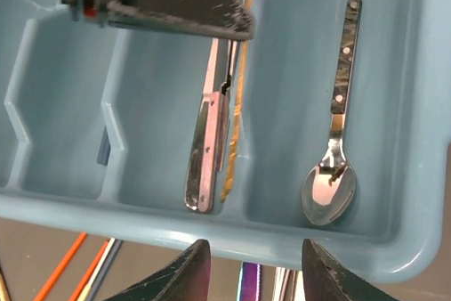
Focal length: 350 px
**Point to the dark-handled silver spoon, then give the depth in centimeters.**
(331, 183), 27 cm

